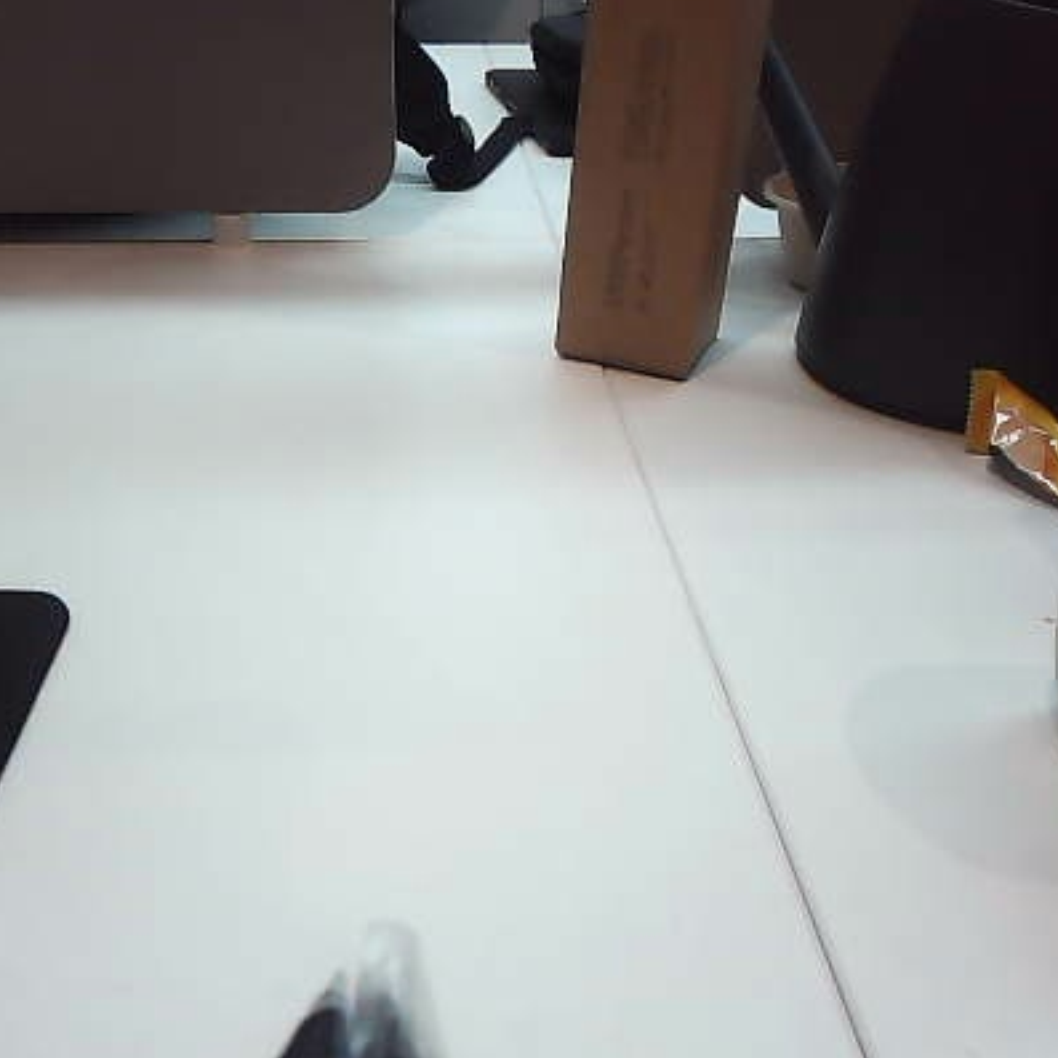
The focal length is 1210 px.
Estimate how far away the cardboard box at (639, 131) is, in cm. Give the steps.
True size: about 7.2 cm
Opposite edges: (580, 123), (743, 147)
Size in pixels = sqrt((743 - 580)^2 + (147 - 123)^2) = 165 px
Depth = focal length * true size / size in pixels = 1210 * 7.2 / 165 = 52.8 cm
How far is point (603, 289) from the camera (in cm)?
56.5
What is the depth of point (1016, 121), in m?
0.469
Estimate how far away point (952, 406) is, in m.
0.518
